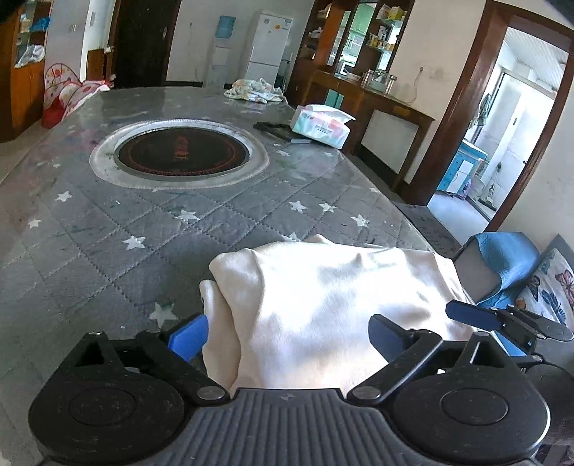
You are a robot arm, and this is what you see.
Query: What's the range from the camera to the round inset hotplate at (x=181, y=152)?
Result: 15.6 in
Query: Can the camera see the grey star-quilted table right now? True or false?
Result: true
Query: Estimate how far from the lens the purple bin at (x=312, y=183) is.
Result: no purple bin visible
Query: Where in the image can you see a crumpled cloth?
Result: (x=255, y=90)
